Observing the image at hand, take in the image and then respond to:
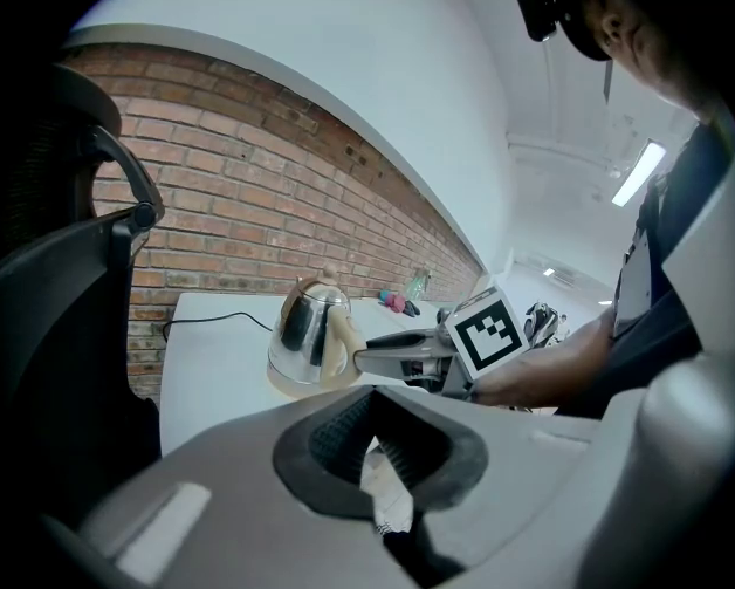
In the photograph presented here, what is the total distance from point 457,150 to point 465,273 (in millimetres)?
1693

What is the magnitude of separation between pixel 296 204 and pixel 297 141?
0.724 feet

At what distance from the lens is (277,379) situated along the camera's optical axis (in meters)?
0.290

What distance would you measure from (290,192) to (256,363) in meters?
0.540

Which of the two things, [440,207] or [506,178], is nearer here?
[440,207]

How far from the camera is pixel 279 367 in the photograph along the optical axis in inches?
11.18

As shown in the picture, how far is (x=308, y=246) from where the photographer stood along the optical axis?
2.204 feet

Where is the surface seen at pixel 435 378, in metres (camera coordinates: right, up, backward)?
(0.079, -0.098, -0.185)

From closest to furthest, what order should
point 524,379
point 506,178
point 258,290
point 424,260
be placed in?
point 524,379
point 258,290
point 424,260
point 506,178

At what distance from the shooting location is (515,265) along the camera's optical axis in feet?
15.258

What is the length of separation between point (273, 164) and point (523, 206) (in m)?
3.971

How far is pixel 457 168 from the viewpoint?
88.2cm

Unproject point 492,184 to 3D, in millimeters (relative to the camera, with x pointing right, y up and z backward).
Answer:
(1232, 1105, -1368)

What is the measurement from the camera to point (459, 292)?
7.766ft

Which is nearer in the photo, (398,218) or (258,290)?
(258,290)

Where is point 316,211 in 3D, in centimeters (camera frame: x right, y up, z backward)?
(-19.6, 31.9, -63.1)

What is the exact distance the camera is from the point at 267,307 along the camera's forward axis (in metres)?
0.551

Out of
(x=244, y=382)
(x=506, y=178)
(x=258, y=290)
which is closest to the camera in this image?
(x=244, y=382)

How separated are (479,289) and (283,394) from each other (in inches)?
137.75

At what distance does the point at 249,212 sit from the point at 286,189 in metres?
0.144

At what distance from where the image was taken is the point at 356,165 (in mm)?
644

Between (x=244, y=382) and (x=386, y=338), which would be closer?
(x=386, y=338)

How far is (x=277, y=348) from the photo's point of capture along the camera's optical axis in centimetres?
28.4
